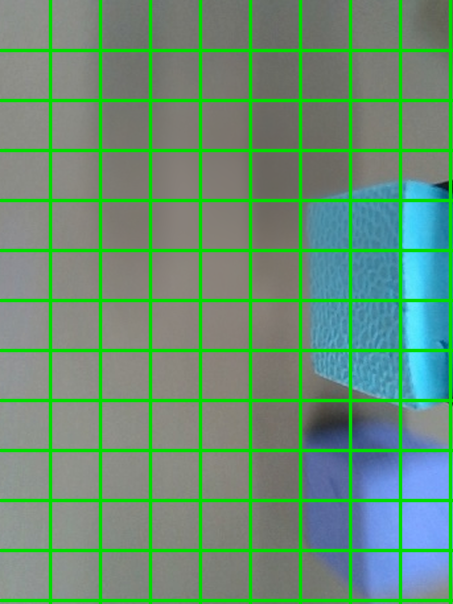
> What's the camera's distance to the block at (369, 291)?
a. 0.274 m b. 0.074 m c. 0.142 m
c
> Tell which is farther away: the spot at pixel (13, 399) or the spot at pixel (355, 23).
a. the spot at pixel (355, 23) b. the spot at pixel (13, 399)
a
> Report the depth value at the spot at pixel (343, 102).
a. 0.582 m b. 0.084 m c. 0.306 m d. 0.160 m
c
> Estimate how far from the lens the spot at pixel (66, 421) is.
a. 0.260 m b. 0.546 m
a
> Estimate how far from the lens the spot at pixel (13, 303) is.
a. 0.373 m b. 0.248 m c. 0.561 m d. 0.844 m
b
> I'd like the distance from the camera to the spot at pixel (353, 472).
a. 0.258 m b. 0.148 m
a
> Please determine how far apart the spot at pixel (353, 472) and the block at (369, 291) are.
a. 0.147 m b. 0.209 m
a
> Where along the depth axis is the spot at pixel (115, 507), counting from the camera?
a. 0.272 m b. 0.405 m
a
